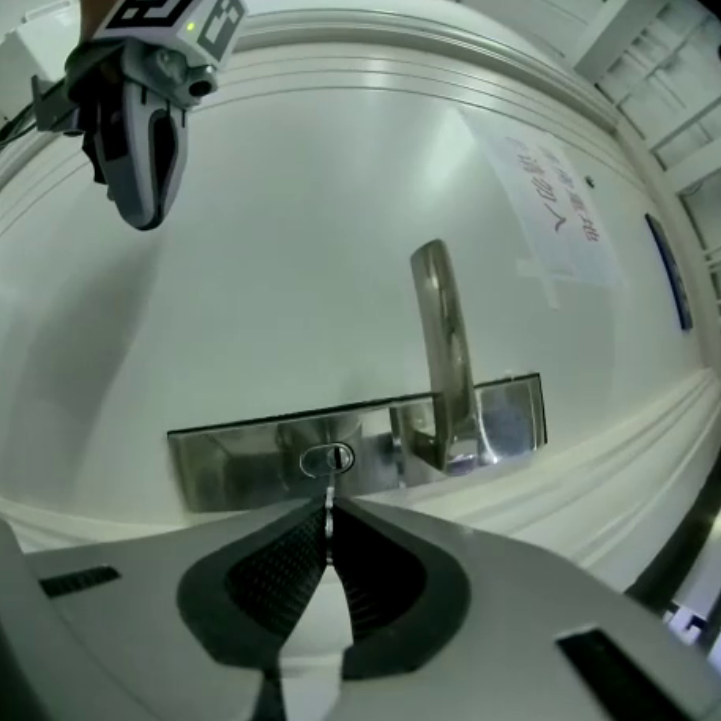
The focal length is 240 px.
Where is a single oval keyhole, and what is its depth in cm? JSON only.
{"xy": [325, 458], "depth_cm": 16.6}
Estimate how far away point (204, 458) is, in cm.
16.9
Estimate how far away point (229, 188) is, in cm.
18.5
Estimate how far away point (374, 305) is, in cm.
18.3
